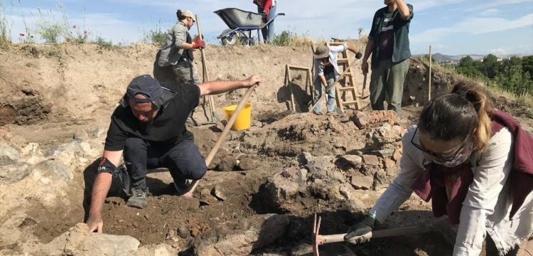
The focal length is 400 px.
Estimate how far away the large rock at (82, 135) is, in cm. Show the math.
Opposite edges: (72, 137), (89, 137)
True span ~ 25.8 cm
Span in the image = 89 - 72 = 17 px
Distance from the camera = focal length * true span / span in the image = 400 * 25.8 / 17 = 607.1 cm
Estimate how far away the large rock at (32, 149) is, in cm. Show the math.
Opposite edges: (20, 154), (42, 153)
True span ~ 21.4 cm
Span in the image = sqrt((42 - 20)**2 + (154 - 153)**2) = 22 px
Distance from the camera = focal length * true span / span in the image = 400 * 21.4 / 22 = 389.1 cm
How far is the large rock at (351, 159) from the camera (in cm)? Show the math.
Opposite edges: (340, 157), (362, 161)
True span ~ 21.2 cm
Span in the image = sqrt((362 - 340)**2 + (161 - 157)**2) = 22 px
Distance from the camera = focal length * true span / span in the image = 400 * 21.2 / 22 = 385.5 cm
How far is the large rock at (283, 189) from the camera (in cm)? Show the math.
Opposite edges: (269, 201), (297, 183)
True span ~ 26.6 cm
Span in the image = sqrt((297 - 269)**2 + (201 - 183)**2) = 33 px
Distance from the camera = focal length * true span / span in the image = 400 * 26.6 / 33 = 322.4 cm
